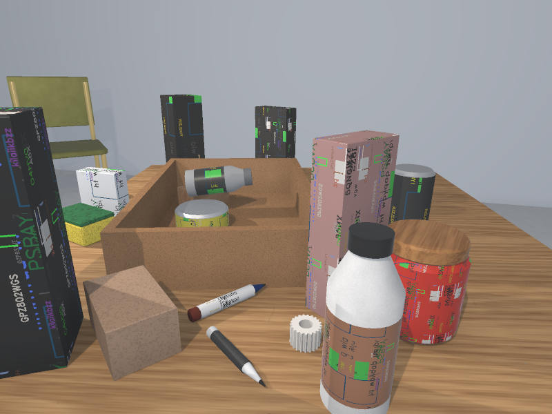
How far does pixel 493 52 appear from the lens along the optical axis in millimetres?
2406

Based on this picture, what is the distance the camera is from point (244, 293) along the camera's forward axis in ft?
1.33

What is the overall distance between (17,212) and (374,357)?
0.887 feet

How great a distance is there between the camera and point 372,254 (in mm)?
233

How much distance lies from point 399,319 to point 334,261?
0.373 ft

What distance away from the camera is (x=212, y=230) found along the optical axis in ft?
1.34

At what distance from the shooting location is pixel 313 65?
2683mm

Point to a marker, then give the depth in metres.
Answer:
[223, 302], 0.388 metres

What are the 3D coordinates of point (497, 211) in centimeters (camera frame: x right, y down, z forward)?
(153.5, 3.1, 254.5)

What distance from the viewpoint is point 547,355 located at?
335 mm

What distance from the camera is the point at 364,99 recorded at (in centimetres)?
267.8

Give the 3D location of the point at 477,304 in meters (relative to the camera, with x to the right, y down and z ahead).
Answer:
(0.224, 0.109, 0.409)

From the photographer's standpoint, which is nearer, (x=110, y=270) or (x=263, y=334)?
(x=263, y=334)

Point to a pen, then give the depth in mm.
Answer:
(233, 354), 318 mm

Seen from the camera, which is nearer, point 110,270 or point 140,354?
point 140,354

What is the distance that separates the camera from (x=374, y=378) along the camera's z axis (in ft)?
0.83

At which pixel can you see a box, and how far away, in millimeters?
[183,126], 832 millimeters

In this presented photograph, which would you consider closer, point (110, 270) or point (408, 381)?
point (408, 381)

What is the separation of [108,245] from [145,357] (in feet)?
0.48

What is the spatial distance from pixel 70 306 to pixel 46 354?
0.05m
